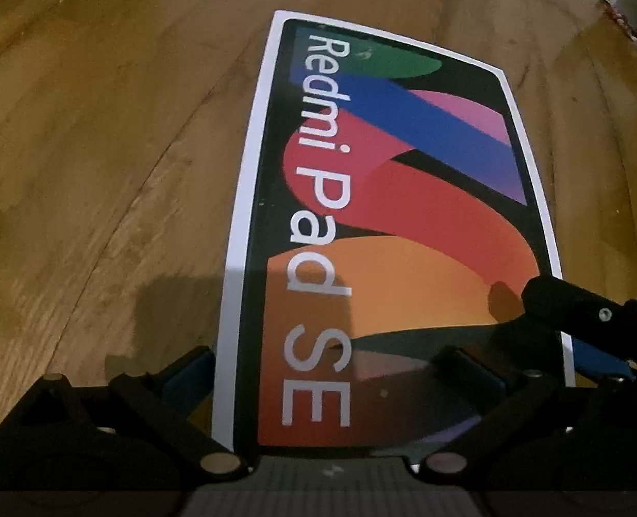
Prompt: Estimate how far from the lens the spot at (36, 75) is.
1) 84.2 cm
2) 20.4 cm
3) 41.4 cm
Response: 2) 20.4 cm

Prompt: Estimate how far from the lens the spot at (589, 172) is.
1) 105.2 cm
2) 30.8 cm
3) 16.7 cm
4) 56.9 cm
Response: 2) 30.8 cm

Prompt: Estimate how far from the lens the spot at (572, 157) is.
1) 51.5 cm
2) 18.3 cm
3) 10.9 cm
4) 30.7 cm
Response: 4) 30.7 cm

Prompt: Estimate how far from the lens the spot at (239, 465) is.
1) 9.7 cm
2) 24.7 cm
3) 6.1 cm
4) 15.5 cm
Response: 3) 6.1 cm

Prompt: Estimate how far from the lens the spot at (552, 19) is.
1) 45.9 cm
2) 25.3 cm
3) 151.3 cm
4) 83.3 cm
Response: 1) 45.9 cm

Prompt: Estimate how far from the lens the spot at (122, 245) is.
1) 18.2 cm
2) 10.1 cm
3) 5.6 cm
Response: 1) 18.2 cm

